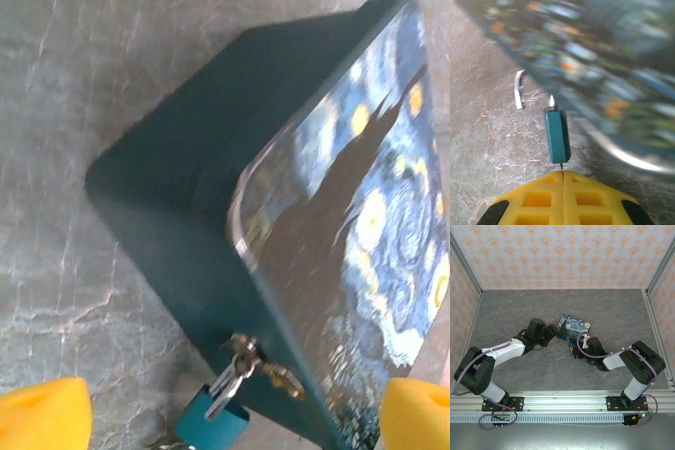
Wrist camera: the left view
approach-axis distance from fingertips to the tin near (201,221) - 40 millimeters.
